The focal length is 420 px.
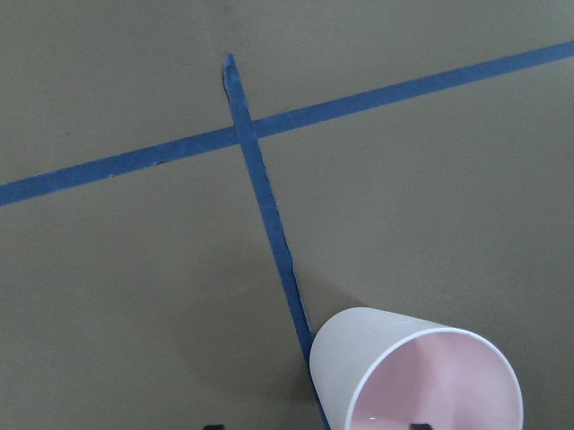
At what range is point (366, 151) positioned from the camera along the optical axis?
243 millimetres

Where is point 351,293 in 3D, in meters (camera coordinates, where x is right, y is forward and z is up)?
(0.037, 0.242, -0.044)

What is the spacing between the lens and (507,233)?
0.26m

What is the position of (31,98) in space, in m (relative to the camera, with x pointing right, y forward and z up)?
(-0.126, 0.205, 0.059)

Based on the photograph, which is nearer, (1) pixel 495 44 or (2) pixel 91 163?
(2) pixel 91 163

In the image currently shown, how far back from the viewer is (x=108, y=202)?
0.21 m

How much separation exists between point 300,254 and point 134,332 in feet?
0.32

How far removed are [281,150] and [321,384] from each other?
12.4 cm

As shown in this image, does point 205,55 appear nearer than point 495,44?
Yes

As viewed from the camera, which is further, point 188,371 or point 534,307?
point 534,307

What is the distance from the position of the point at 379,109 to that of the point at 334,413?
6.51 inches

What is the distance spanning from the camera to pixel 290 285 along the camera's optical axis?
235mm

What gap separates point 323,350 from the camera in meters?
0.21

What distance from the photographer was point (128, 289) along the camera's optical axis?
8.49 inches

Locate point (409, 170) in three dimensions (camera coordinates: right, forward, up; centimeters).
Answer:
(7.3, 25.0, 2.8)

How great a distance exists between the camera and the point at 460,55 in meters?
0.26

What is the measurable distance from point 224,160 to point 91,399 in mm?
141

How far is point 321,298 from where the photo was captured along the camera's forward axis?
23.9cm

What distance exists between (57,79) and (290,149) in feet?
0.40

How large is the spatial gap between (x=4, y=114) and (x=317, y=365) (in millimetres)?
199

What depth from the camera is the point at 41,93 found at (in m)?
0.21
